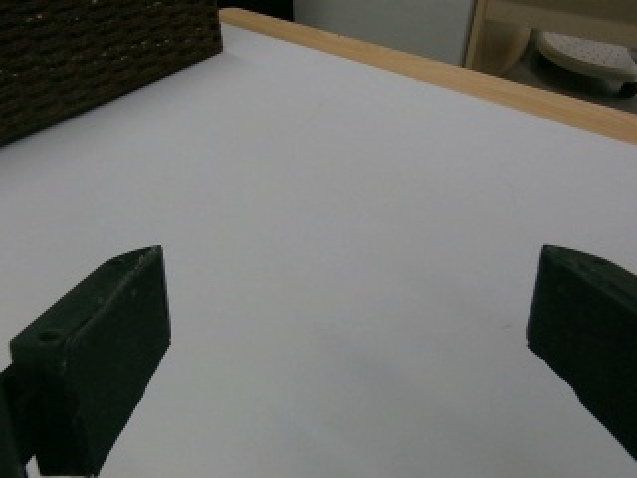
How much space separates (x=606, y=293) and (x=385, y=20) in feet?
5.338

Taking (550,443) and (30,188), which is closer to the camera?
(550,443)

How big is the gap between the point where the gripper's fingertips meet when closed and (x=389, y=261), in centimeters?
15.7

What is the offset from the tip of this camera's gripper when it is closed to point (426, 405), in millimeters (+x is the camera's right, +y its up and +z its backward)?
(44, -71, -89)

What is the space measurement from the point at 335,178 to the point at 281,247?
0.080 m

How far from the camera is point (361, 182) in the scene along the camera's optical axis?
32.2 centimetres

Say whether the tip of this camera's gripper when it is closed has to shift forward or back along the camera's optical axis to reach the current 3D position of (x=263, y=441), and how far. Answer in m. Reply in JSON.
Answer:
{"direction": "forward", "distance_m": 0.080}

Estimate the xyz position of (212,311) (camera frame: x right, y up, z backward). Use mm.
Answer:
(-60, -41, -244)

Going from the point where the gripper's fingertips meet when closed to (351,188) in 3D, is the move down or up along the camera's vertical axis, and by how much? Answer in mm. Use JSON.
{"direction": "up", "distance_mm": 44}

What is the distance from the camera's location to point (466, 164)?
13.10 inches

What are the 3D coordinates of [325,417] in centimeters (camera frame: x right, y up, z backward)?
(0.3, -8.2, -19.9)

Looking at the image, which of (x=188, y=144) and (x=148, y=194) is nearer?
(x=148, y=194)

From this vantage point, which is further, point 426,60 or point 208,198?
point 426,60

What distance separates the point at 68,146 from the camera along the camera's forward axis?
37.4 cm

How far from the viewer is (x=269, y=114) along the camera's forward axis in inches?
15.59

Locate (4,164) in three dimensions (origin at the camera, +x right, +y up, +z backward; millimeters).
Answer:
(-265, 63, -358)

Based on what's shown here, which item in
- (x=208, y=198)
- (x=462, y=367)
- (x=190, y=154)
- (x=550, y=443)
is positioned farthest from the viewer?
(x=190, y=154)

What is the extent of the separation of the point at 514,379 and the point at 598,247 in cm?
11.4

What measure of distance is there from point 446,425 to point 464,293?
0.078m

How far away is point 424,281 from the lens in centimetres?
25.4

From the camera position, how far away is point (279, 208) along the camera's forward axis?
30.5cm

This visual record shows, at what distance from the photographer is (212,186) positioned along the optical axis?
0.325 meters

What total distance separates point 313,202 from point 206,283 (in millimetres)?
97

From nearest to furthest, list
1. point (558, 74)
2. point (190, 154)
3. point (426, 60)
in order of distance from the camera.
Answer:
point (190, 154)
point (426, 60)
point (558, 74)

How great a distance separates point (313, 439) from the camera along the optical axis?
0.193 m

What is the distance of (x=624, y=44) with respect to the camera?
1173mm

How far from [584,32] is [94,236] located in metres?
1.412
